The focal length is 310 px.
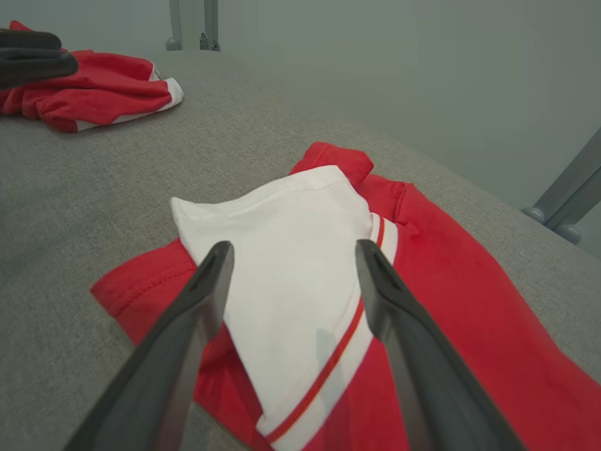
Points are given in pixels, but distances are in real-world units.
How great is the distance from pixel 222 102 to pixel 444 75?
0.406 meters

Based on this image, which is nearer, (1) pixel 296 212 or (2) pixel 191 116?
(1) pixel 296 212

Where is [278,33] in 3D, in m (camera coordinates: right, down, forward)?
(-0.053, -0.456, 0.724)

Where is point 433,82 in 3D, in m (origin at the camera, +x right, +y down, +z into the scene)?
(0.235, -0.254, 0.555)

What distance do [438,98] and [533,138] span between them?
6.44 inches

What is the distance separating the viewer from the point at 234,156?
27.1cm

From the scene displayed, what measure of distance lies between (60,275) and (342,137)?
0.276 metres

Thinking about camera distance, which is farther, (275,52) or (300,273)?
(275,52)

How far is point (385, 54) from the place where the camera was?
585 mm

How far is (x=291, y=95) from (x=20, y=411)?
38.0 cm

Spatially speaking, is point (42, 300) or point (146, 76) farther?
point (146, 76)

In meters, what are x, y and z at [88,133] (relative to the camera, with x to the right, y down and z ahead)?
(-0.189, -0.082, 0.261)

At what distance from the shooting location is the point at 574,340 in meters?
0.198

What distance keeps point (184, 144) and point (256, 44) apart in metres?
0.644

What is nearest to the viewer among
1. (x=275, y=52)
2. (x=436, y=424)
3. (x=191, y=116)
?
(x=436, y=424)

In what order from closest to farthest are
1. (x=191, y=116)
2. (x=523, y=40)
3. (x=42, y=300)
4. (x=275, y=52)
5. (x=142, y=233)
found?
(x=42, y=300), (x=142, y=233), (x=191, y=116), (x=523, y=40), (x=275, y=52)

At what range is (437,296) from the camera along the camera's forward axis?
19.4 centimetres

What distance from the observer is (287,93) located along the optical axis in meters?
0.395

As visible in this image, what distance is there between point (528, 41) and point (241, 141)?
1.489ft

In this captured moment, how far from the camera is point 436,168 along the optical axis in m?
0.322

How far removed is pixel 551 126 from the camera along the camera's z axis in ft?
1.563

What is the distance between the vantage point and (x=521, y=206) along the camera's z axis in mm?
550

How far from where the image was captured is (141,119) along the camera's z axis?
0.943 ft
